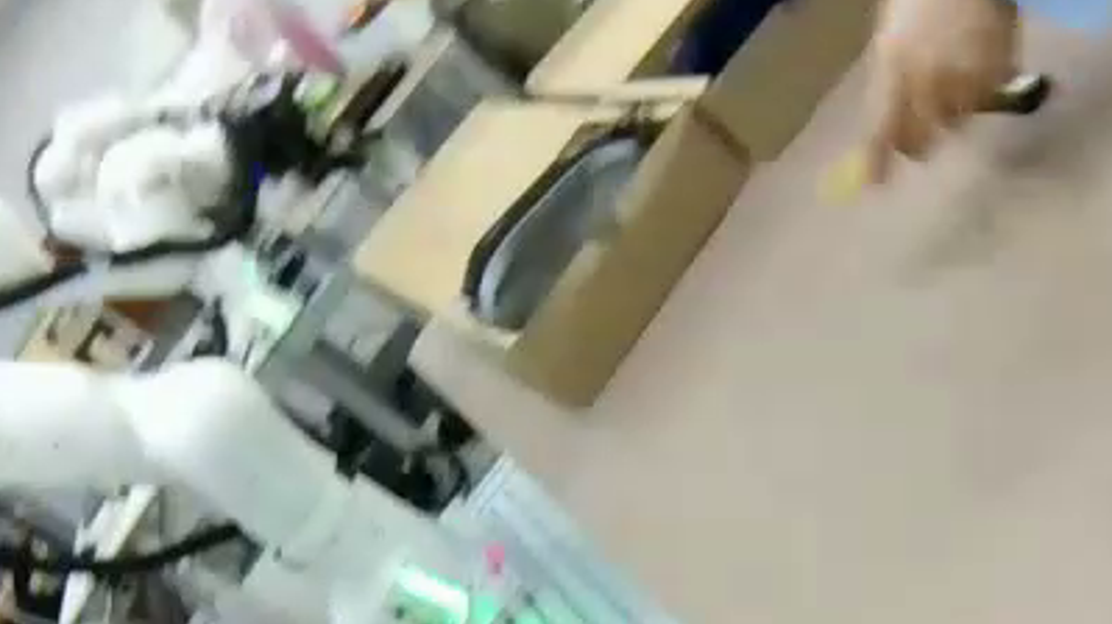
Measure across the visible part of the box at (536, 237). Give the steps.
Physical span ≈ 25.1 cm
Edges: (469, 336), (629, 104)
Span in the image = √((629 − 469)² + (336 − 104)²) = 282 px
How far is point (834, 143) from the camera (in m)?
0.75
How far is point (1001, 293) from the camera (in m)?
0.54
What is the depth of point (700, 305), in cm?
77.2
